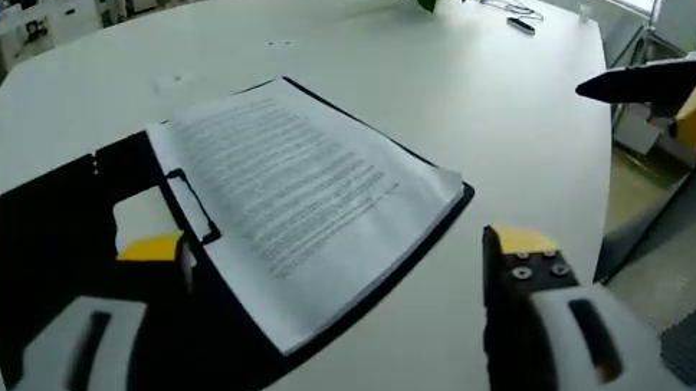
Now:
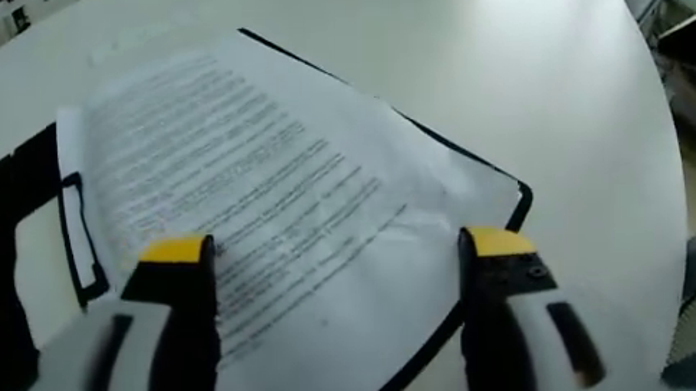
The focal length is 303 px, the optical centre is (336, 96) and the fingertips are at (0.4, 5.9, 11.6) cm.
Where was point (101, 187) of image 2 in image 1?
[207, 177]
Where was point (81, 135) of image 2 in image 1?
[177, 143]
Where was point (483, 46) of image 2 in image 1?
[472, 93]
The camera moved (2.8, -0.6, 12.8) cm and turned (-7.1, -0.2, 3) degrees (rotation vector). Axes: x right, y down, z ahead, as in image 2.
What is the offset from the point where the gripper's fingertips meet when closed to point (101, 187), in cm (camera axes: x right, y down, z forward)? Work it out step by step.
Match in image 1: (207, 177)
Lens distortion: too large to triangulate
Depth ~ 13.9 cm
Right of the camera ~ -14.6 cm
Down from the camera ~ 5.6 cm
From the fingertips = (right, down, depth) - fingertips = (-14.6, 5.6, 13.9) - (0.4, 5.9, 11.6) = (-15.0, -0.3, 2.3) cm
Is that point where the fingertips would close? no
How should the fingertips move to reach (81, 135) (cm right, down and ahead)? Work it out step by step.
Match in image 1: (177, 143)
Lens distortion: too large to triangulate
Depth ~ 17.3 cm
Right of the camera ~ -20.0 cm
Down from the camera ~ 3.1 cm
From the fingertips = (right, down, depth) - fingertips = (-20.0, 3.1, 17.3) - (0.4, 5.9, 11.6) = (-20.4, -2.8, 5.7) cm
Is that point where the fingertips would close? no
